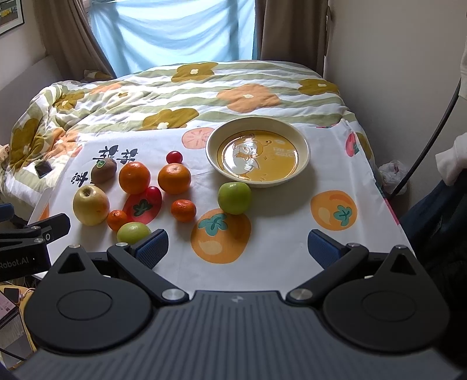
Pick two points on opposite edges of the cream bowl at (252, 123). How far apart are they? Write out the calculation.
Actual size ≈ 19.8 cm
Edge pixels: (205, 151), (309, 151)
Size in the image = 309 − 205 = 104 px
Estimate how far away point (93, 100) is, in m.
1.04
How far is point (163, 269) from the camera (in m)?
0.29
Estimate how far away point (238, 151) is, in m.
0.44
